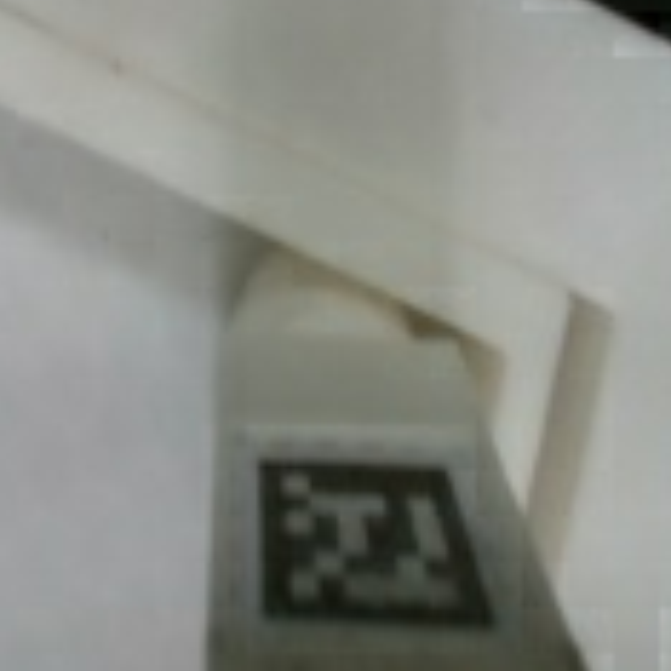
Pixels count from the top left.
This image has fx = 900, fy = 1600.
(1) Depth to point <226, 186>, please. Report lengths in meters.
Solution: Around 0.114 m
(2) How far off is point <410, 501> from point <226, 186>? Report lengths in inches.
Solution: Around 1.5 in
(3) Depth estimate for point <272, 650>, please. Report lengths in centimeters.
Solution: Around 7.3 cm
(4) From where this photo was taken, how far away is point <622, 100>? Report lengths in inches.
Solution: Around 4.6 in
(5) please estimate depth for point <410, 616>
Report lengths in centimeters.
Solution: Around 7.8 cm
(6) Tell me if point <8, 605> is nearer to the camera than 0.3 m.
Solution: Yes
